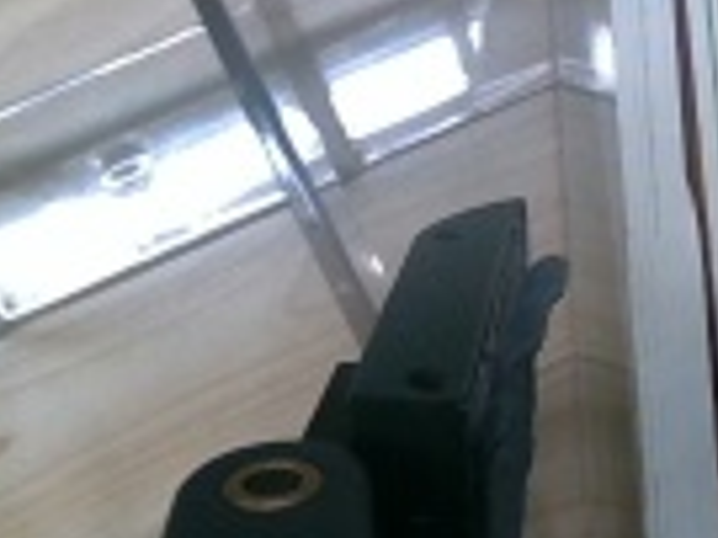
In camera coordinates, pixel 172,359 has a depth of 25.8 cm.
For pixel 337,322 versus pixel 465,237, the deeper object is pixel 337,322.
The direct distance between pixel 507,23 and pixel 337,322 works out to 7.5 cm.
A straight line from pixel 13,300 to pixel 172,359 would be 3.5 cm long.
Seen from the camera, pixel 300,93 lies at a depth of 25.6 cm.
